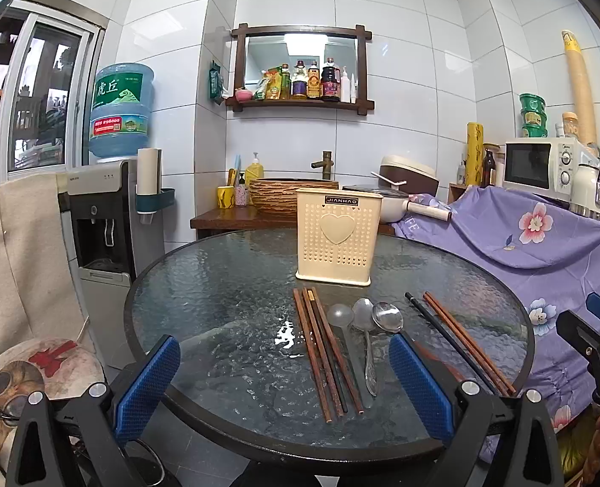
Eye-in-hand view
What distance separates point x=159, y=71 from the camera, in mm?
The depth is 852 mm.

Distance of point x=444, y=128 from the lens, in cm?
Around 125.5 cm.

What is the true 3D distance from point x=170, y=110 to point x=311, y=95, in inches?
Just about 27.0 in.

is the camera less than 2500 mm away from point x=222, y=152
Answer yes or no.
Yes

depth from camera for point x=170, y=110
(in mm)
Close to 908 mm.

